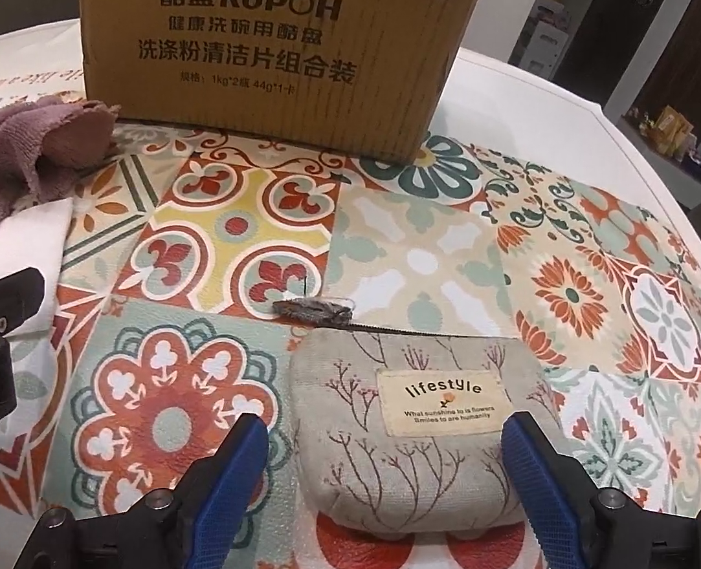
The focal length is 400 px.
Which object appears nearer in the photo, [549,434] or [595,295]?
[549,434]

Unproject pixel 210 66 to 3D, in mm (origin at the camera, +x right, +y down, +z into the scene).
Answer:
(-82, -125, 195)

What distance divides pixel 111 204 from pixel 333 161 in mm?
130

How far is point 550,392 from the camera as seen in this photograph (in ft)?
0.45

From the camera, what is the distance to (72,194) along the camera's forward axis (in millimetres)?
180

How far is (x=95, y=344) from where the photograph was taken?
0.13 metres

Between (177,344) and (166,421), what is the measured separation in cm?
3.1

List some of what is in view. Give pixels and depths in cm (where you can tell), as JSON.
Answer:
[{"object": "table", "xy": [536, 86], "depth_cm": 46.4}, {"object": "white cloth", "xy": [22, 247]}]

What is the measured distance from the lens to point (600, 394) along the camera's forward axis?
0.16 meters

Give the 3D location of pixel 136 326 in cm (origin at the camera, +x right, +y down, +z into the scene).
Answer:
(-8.5, 1.5, 14.1)

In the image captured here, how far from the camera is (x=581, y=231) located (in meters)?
0.25

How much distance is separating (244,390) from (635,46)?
2940 millimetres

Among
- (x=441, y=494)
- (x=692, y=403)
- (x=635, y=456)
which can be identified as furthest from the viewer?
(x=692, y=403)

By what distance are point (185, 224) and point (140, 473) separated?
114 millimetres

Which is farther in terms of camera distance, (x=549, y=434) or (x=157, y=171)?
(x=157, y=171)

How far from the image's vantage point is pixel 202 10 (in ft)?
0.55

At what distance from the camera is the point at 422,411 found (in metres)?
0.12

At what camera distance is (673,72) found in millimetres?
1519
